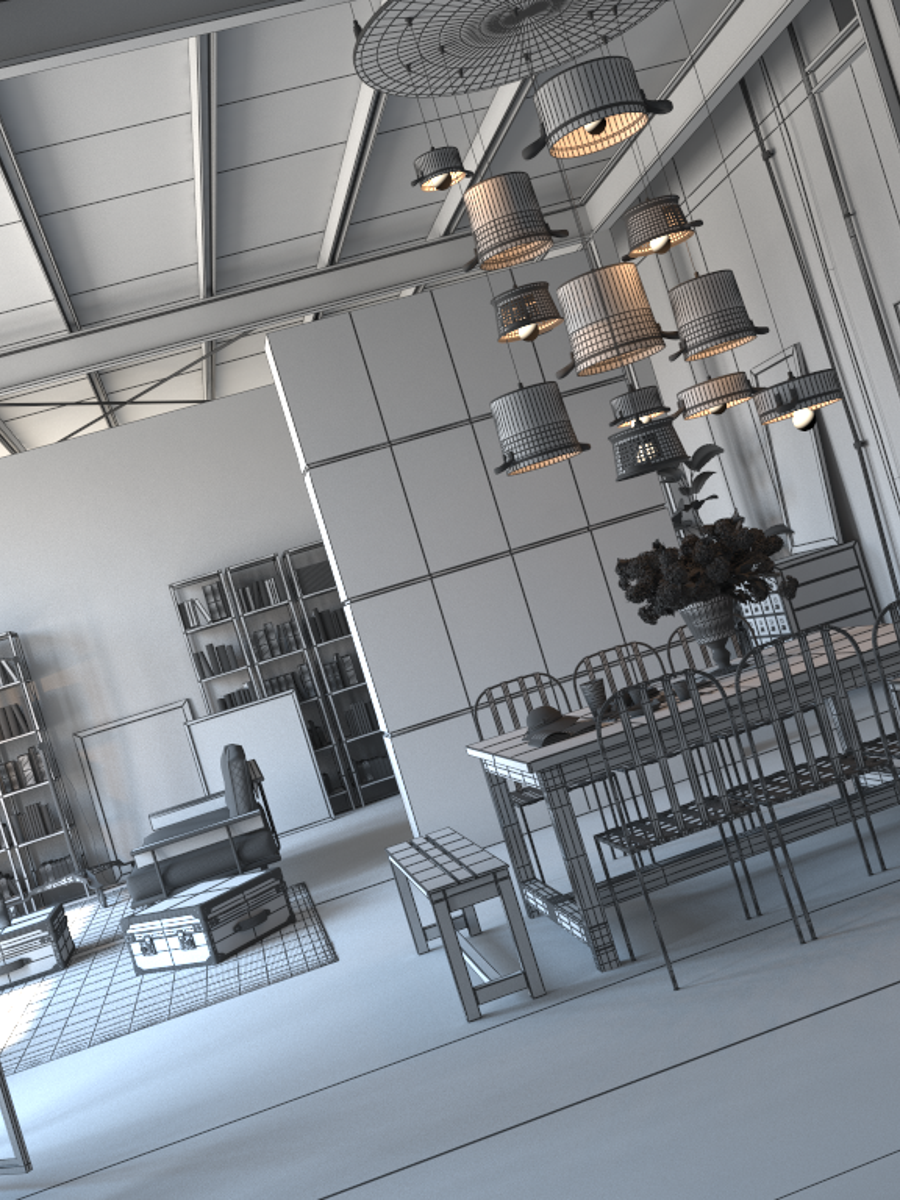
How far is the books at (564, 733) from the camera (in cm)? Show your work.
Edge pixels: (526, 742), (592, 720)
True size: about 26.7 cm
Size in the image = sqrt((592 - 526)^2 + (742 - 720)^2) = 70 px
Focal length: about 1390 px
Distance = focal length * true size / size in the image = 1390 * 26.7 / 70 = 530.2 cm
